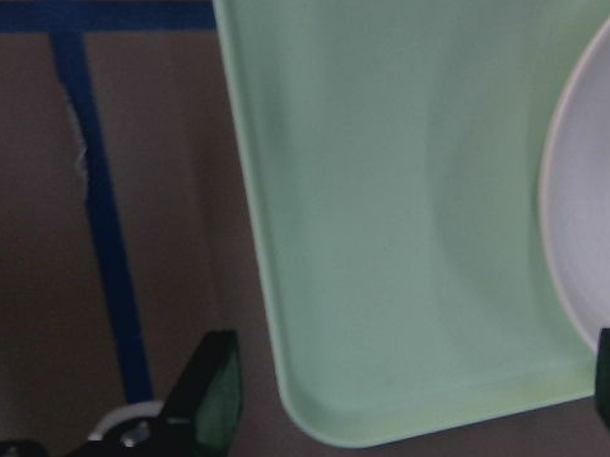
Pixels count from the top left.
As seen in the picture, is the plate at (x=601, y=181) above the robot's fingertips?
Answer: Yes
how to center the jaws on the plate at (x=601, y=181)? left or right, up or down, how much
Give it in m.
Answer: Right 0.081 m, up 0.029 m
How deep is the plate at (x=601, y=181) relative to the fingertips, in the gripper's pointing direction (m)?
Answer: ~0.098 m
